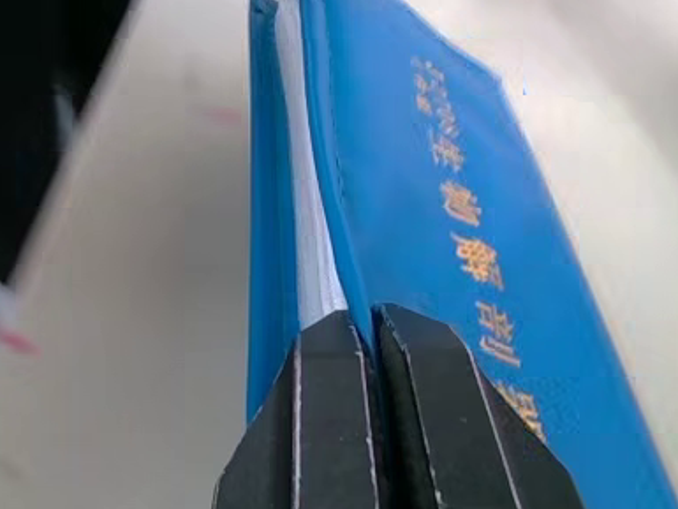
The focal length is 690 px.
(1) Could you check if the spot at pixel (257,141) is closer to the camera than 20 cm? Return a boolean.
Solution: True
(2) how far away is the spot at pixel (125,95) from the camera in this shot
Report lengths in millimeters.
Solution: 247 mm.
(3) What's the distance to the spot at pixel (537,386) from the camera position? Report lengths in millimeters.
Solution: 132 mm.
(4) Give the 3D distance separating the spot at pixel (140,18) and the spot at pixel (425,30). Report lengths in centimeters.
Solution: 13.9 cm.
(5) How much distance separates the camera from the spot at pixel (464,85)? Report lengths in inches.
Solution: 7.9 in.
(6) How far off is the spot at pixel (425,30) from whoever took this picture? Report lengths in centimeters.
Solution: 20.6 cm.
